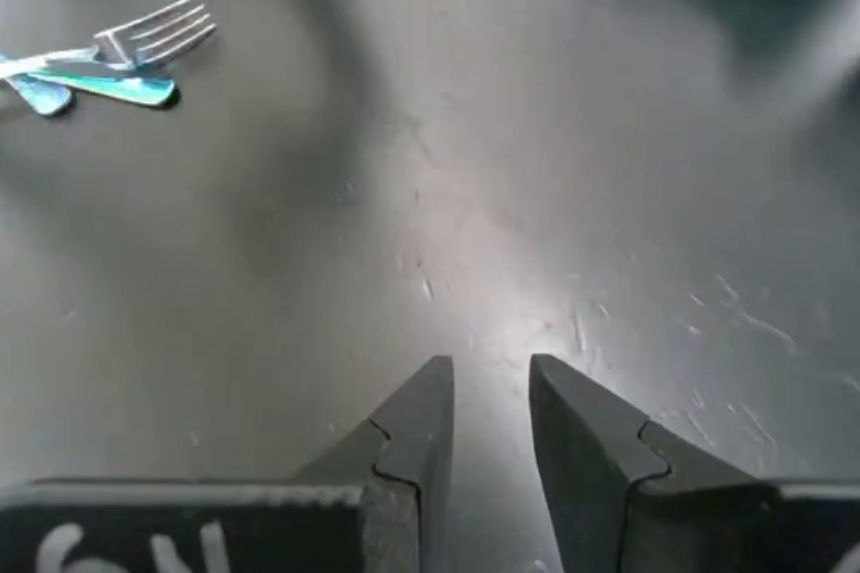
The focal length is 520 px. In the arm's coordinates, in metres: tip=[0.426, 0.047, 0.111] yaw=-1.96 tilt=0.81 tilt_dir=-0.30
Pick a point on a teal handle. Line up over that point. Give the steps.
Teal handle: pixel (128, 86)
Where the gripper would land: (494, 453)
Offset right in the image ≈ -0.194 m
Offset up in the image ≈ 0.195 m
Image right, in the arm's axes = (cos(yaw), sin(yaw)) = (cos(-1.96), sin(-1.96)) = (-0.379, -0.925)
Image up, in the arm's axes = (-sin(yaw), cos(yaw)) = (0.925, -0.379)
Move = offset right · image right + offset up · image up = -0.194 · (-0.379, -0.925) + 0.195 · (0.925, -0.379) = (0.254, 0.106) m
New position = tip + move = (0.426, 0.047) + (0.254, 0.106) = (0.680, 0.153) m
Distance to move = √(0.254² + 0.106²) = 0.275 m
Already lined up (within 0.02 m)? 0.275 ≥ 0.02, so no
